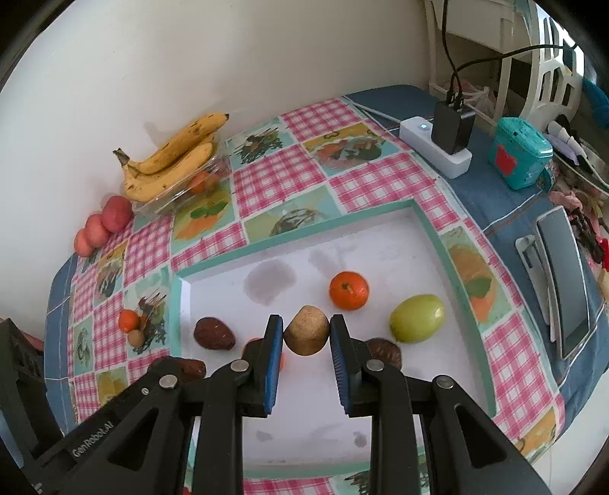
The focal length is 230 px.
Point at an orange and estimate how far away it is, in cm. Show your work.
Pixel: (349, 291)
Edge pixels: (329, 290), (369, 290)
Size in pixels = 369 − 329 = 40 px
Physical size ≈ 3.6 cm
Depth = focal length × physical size / size in pixels = 230 × 3.6 / 40 = 20.7 cm
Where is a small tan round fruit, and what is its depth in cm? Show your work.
Pixel: (307, 332)
Edge pixels: (292, 320), (325, 343)
Size in pixels = √((325 − 292)² + (343 − 320)²) = 40 px
Physical size ≈ 2.1 cm
Depth = focal length × physical size / size in pixels = 230 × 2.1 / 40 = 12.1 cm
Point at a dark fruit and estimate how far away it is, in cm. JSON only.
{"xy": [212, 334], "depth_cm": 21.4}
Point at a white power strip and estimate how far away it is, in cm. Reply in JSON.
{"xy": [415, 131], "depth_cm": 27.5}
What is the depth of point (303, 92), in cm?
39.0
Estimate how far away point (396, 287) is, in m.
0.217
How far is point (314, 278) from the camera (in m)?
0.243
